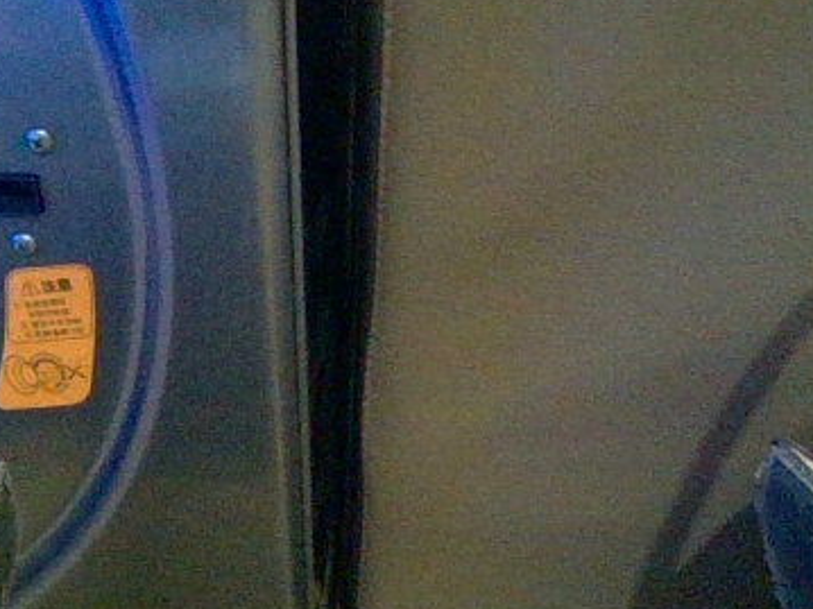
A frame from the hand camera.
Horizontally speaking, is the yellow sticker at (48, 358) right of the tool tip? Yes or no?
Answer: No.
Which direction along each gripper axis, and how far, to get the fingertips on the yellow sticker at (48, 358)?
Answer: Left by 9.6 cm / down by 12.0 cm / forward by 18.8 cm.
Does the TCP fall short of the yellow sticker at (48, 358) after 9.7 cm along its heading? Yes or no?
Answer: Yes.
